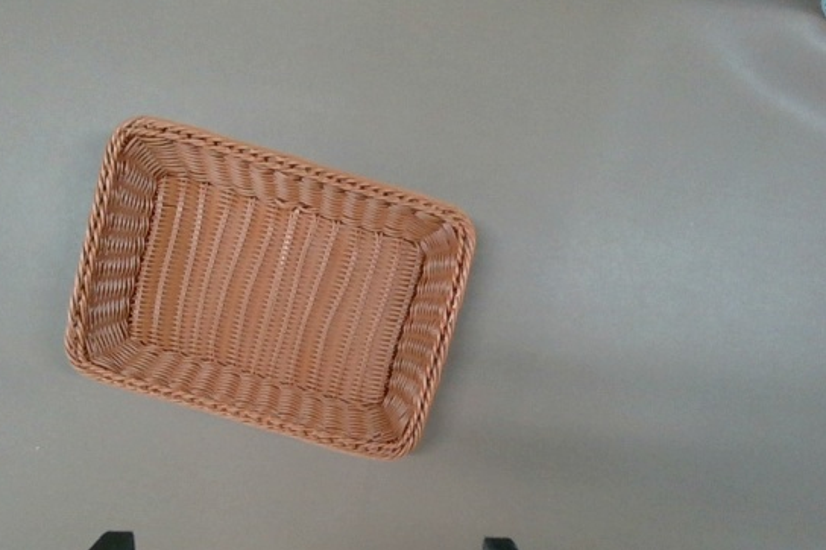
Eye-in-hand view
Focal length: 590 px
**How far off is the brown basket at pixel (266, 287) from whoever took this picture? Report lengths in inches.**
approximately 23.4 in

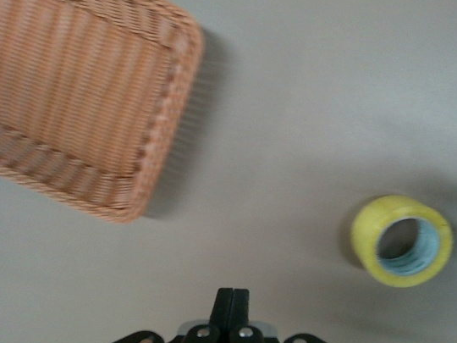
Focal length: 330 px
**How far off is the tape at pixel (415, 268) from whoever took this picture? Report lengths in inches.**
approximately 16.4 in

